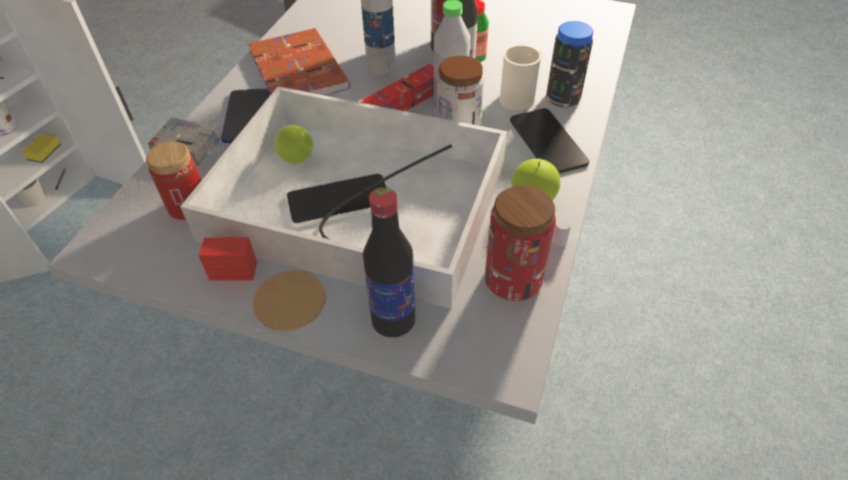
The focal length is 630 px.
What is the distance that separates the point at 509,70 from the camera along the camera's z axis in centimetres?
109.1

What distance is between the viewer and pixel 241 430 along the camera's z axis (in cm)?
164.9

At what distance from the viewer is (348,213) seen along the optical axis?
0.96 m

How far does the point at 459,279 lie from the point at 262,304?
0.893ft

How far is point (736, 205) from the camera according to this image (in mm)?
2168

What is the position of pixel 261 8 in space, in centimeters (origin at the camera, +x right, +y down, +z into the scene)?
(-79.9, -113.8, 308.8)

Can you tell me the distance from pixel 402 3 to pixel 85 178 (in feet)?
4.90

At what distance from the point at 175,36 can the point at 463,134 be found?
240.3cm

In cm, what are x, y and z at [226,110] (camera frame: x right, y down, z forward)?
(-35.9, -23.5, 114.2)

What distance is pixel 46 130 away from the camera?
2.22 meters

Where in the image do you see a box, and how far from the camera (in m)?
(228,258), 0.855 m

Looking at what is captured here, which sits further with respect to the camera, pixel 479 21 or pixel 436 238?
pixel 479 21

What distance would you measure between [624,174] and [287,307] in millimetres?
1721

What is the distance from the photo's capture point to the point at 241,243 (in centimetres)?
86.3

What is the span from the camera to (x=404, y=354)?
811 mm

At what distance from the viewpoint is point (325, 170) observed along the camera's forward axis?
1.04 m

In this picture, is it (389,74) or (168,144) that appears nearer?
(168,144)
